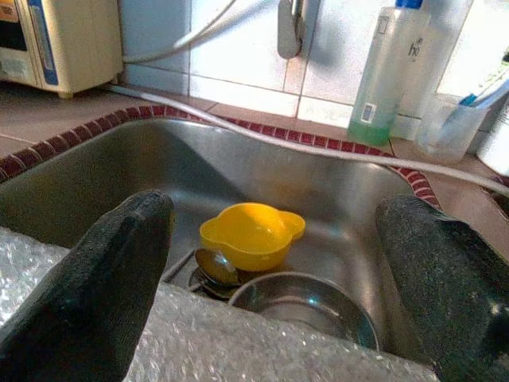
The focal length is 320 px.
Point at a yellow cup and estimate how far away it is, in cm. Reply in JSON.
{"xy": [248, 232], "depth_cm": 44.2}
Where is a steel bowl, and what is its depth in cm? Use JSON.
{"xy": [307, 302], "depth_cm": 39.0}
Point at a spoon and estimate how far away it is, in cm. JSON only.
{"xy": [211, 267], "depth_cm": 41.6}
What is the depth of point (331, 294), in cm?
39.3
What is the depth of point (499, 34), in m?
0.418
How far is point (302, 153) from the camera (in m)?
0.455
